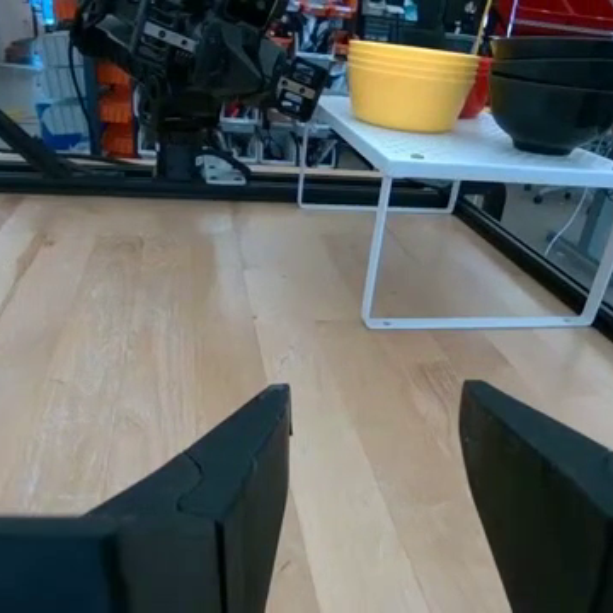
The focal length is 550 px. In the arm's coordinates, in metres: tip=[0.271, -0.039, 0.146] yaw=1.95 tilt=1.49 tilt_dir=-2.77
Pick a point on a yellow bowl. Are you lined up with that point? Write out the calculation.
Yellow bowl: pixel (411, 103)
Going straight down, the gripper lands: below the image
Gap right in the image ~ 0.065 m
Gap up in the image ~ 0.408 m
Image right, in the arm's axes = (cos(yaw), sin(yaw)) = (cos(1.95), sin(1.95)) = (-0.370, 0.929)
Image up, in the arm's axes = (-sin(yaw), cos(yaw)) = (-0.929, -0.370)
Move = gap right * image right + gap up * image up = 0.065 * (-0.370, 0.929) + 0.408 * (-0.929, -0.370) = (-0.403, -0.091) m
Target = tip + move = (0.271, -0.039) + (-0.403, -0.091) = (-0.132, -0.130) m
Length of the move = sqrt((-0.403)**2 + (-0.091)**2) = 0.413 m
Lined up (within 0.02 m)? 0.413 >= 0.02, so no
